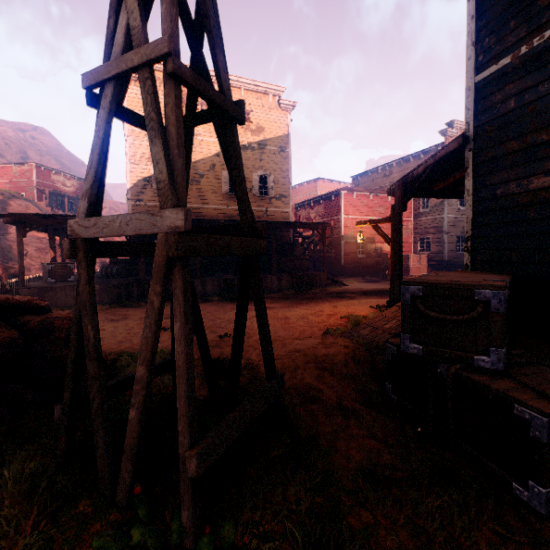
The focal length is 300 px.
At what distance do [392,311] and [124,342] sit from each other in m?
6.40

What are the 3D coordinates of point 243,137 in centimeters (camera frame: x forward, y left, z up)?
(1844, 195, 867)

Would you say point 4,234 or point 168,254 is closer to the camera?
point 168,254

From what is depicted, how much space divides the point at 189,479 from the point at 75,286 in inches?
485

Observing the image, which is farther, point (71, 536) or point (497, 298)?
point (497, 298)

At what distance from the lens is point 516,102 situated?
453 cm

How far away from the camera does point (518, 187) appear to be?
4.57 m

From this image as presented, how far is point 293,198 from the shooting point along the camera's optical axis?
50.5m

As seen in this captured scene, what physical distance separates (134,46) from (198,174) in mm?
15820

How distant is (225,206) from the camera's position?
59.8 feet

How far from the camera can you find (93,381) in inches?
105

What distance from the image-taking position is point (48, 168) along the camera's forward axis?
40.1 meters

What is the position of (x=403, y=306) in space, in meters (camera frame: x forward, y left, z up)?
(3.54, -1.52, -0.38)

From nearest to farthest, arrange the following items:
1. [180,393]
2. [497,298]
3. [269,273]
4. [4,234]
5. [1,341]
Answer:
[180,393] → [497,298] → [1,341] → [269,273] → [4,234]

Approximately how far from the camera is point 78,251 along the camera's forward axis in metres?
2.76

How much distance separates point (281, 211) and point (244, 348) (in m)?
14.5

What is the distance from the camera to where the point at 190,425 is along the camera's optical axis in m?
2.25

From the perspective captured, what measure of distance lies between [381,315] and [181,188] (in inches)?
223

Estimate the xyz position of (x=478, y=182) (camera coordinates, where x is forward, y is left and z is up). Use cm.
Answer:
(520, -357, 162)

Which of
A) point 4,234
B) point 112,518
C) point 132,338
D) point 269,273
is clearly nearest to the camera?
point 112,518

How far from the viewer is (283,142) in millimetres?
19587

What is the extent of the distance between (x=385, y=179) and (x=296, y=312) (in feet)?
84.4

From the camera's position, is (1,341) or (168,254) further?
(1,341)
